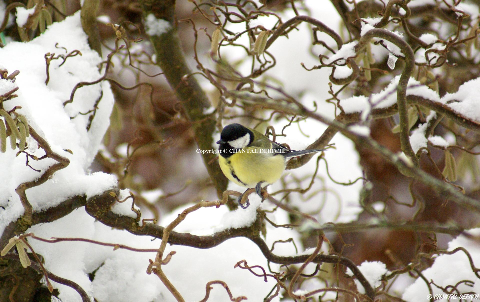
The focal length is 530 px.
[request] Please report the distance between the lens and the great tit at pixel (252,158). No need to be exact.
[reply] 58 centimeters
